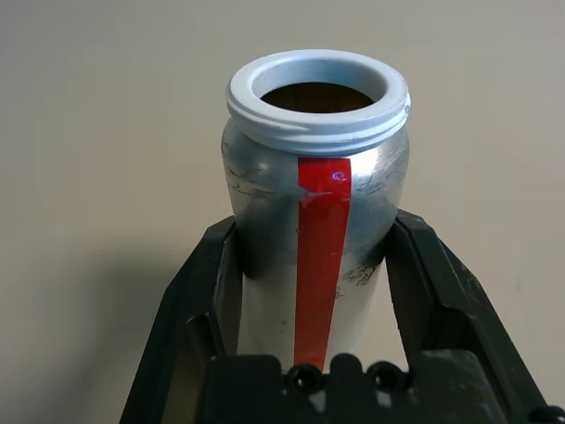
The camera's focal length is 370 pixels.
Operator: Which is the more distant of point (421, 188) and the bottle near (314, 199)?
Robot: Point (421, 188).
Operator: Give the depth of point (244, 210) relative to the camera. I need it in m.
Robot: 0.095 m.
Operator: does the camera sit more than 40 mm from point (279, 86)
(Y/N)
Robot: Y.
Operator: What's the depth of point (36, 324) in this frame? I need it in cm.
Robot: 17.1 cm.
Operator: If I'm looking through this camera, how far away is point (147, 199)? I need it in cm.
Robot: 23.8 cm.
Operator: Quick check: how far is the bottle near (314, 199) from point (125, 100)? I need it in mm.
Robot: 303 mm.
